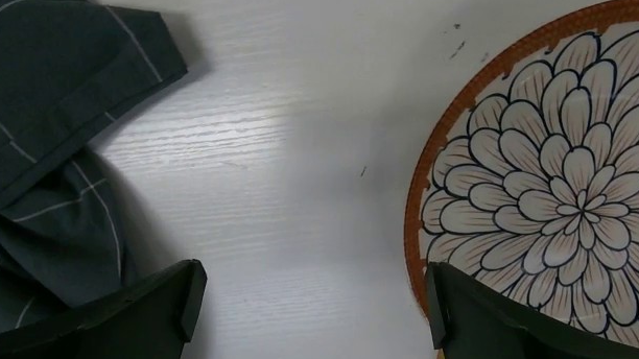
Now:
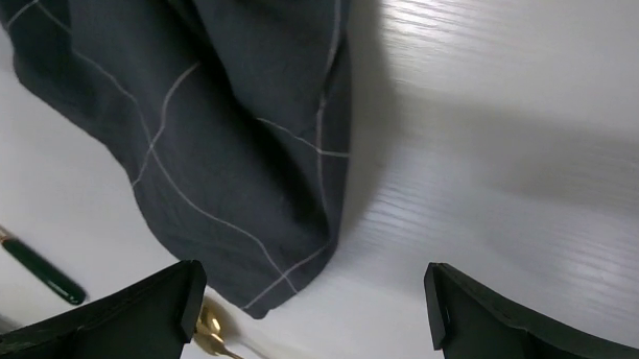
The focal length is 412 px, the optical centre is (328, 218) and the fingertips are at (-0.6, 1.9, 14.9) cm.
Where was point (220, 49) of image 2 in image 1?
[46, 285]
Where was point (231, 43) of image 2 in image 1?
[51, 279]
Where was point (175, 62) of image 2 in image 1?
[15, 305]
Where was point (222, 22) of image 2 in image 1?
[41, 270]
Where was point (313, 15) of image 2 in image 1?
[102, 242]
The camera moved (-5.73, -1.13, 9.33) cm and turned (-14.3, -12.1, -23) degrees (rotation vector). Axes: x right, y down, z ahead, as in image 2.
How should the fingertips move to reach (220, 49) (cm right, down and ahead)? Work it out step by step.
In image 1: (46, 285)
Lens distortion: too large to triangulate
Estimated depth ~ 16.2 cm
Right of the camera = (x - centre x) * depth / focal length = (220 - 328) * 16.2 / 412 = -4.2 cm
Down from the camera = (y - centre y) * depth / focal length = (49 - 218) * 16.2 / 412 = -6.6 cm
From the fingertips = (right, down, depth) - fingertips = (-4.2, -6.6, 16.2) - (-0.6, 1.9, 14.9) = (-3.6, -8.5, 1.3) cm
Between the fingers? no
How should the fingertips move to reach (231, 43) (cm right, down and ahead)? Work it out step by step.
In image 1: (51, 279)
Lens distortion: too large to triangulate
Estimated depth ~ 15.7 cm
Right of the camera = (x - centre x) * depth / focal length = (231 - 328) * 15.7 / 412 = -3.7 cm
Down from the camera = (y - centre y) * depth / focal length = (43 - 218) * 15.7 / 412 = -6.7 cm
From the fingertips = (right, down, depth) - fingertips = (-3.7, -6.7, 15.7) - (-0.6, 1.9, 14.9) = (-3.1, -8.6, 0.8) cm
Between the fingers? no
